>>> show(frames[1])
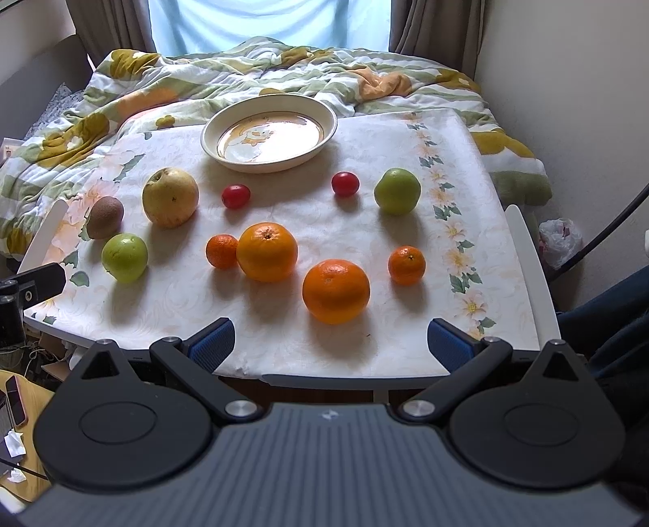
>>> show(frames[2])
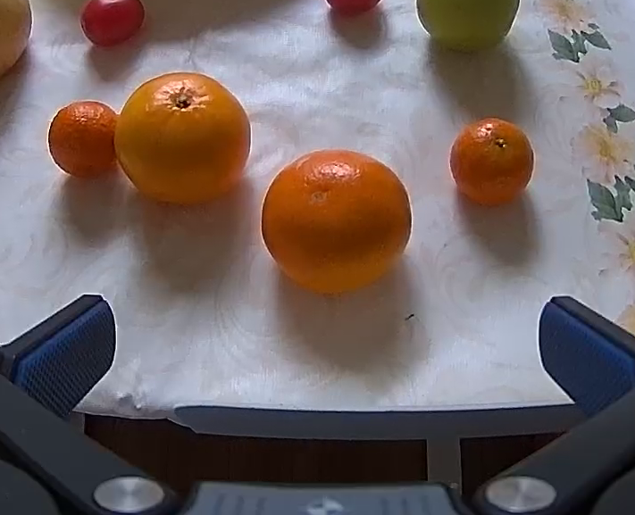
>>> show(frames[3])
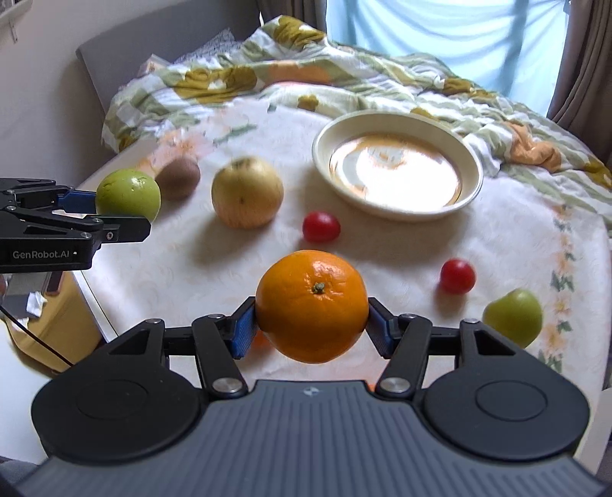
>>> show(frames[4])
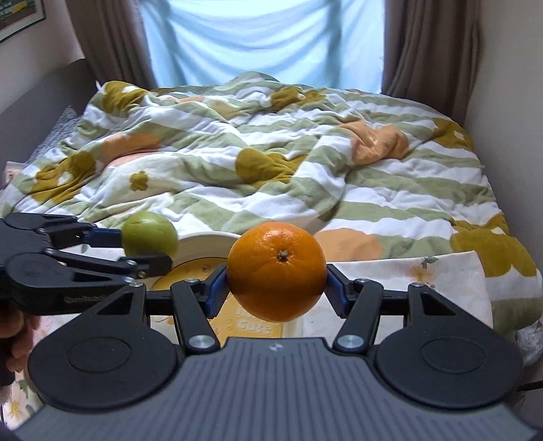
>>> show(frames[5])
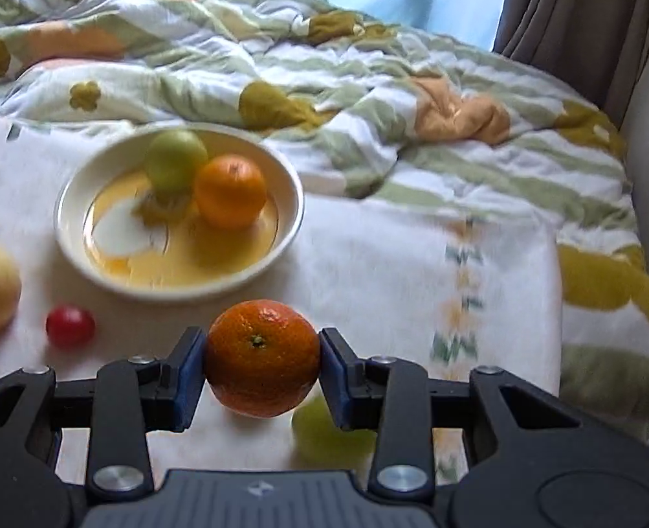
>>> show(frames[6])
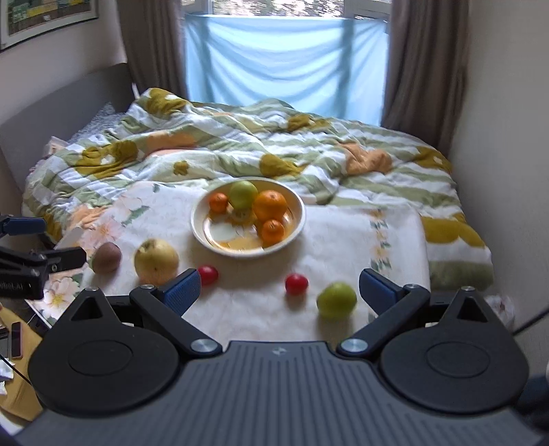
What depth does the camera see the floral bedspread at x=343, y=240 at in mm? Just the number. 419
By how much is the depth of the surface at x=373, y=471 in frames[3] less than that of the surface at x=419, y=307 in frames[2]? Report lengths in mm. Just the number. 233
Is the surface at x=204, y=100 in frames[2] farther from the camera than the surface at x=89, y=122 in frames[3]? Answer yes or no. No
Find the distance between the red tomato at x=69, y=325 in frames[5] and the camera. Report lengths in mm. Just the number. 280
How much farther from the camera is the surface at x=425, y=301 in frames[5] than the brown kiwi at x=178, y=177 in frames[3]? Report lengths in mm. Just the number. 69
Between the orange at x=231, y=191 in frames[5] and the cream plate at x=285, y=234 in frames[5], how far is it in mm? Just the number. 51
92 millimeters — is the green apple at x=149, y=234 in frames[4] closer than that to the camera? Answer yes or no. No
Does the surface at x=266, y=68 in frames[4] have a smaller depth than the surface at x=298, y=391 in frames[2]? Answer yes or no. No
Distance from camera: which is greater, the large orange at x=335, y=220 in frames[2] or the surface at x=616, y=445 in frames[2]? large orange at x=335, y=220 in frames[2]
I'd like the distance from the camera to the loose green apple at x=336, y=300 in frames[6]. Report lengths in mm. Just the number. 290
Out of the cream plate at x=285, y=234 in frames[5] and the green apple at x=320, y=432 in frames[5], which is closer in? green apple
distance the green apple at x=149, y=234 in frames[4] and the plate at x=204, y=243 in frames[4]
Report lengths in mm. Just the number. 91
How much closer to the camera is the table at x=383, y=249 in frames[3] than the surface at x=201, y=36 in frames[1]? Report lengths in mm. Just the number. 965
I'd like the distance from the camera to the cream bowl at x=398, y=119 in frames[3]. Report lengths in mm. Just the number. 352
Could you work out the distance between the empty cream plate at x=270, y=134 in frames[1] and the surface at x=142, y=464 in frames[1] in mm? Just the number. 443
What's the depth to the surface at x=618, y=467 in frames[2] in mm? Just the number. 65
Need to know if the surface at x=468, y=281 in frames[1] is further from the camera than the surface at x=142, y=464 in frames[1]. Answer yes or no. Yes
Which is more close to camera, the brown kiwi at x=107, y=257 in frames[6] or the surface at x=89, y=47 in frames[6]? brown kiwi at x=107, y=257 in frames[6]
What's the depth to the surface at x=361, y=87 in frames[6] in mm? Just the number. 1352
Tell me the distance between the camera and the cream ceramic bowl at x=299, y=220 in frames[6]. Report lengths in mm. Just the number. 416
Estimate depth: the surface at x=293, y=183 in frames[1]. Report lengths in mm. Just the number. 367
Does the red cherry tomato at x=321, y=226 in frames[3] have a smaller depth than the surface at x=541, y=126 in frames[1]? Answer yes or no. Yes
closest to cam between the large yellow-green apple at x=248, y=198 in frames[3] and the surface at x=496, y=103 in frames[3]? large yellow-green apple at x=248, y=198 in frames[3]
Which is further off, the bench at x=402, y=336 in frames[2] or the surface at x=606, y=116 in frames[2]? surface at x=606, y=116 in frames[2]
